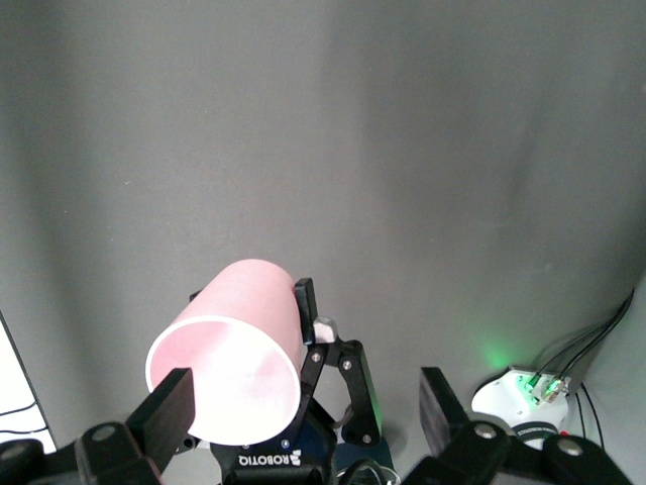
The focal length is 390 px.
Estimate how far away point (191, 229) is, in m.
0.606
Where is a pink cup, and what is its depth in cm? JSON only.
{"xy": [232, 373], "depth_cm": 21.9}
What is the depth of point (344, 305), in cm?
70.5
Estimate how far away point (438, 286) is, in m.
0.704
